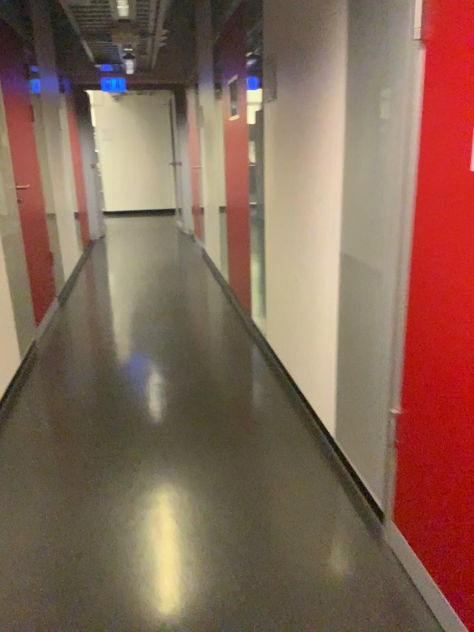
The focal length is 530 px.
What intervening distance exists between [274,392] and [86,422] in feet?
3.21

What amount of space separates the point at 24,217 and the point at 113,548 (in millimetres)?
2481

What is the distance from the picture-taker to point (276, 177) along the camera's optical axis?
285cm

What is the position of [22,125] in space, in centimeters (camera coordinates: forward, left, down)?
(356, 144, -123)

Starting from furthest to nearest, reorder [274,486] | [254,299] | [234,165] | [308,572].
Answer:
[234,165]
[254,299]
[274,486]
[308,572]

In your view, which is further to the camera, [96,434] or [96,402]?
[96,402]

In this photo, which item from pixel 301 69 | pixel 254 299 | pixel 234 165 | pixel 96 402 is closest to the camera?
pixel 301 69

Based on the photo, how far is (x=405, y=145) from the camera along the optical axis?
141 centimetres

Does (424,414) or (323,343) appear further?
(323,343)

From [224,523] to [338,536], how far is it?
39cm

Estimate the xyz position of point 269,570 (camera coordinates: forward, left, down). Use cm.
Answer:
(164, -10, 81)

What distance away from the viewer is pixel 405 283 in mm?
1489

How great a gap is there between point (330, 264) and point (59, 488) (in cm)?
139

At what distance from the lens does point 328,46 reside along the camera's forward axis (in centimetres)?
191

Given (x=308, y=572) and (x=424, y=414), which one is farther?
(x=308, y=572)

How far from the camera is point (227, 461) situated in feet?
7.29

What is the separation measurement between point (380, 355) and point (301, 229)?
933 millimetres

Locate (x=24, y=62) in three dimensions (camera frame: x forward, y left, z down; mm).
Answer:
(3627, 1448, -1695)

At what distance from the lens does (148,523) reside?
6.16 ft

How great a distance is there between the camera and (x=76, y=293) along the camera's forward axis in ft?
16.2

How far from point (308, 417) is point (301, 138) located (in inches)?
51.0

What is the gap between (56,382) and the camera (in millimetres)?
3039

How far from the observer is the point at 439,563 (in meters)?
1.42
